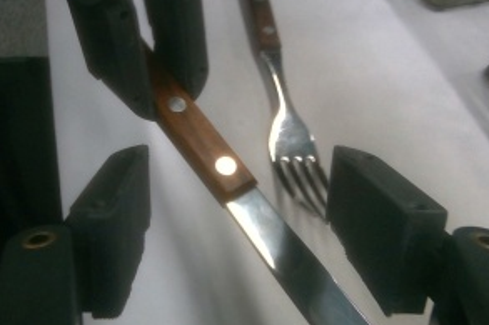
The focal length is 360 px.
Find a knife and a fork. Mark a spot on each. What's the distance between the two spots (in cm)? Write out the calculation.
Knife: pixel (337, 322), depth ≈ 9.2 cm
Fork: pixel (291, 140), depth ≈ 17.9 cm
Difference in the image plane ≈ 4.8 cm
Depth difference = 17.9 - 9.2 = 8.7 cm
Distance = √(difference in the image plane² + depth difference²) = √(4.8² + 8.7²) = 9.9 cm
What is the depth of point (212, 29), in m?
0.21
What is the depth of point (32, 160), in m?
0.24
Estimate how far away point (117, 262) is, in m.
0.07
